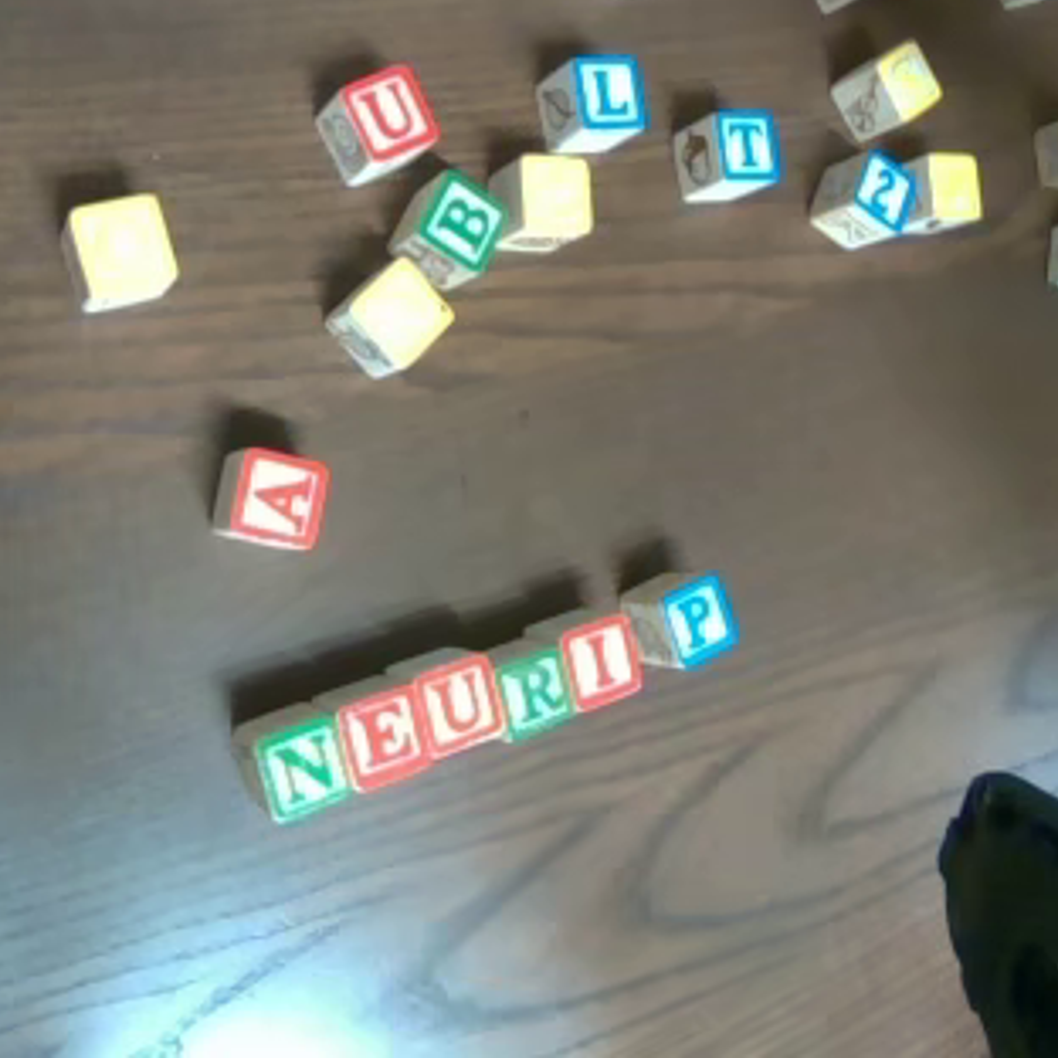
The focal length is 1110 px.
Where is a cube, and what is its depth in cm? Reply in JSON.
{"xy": [269, 500], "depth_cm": 37.7}
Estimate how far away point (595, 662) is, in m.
0.419
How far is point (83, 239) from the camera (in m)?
0.360
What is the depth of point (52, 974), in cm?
36.8
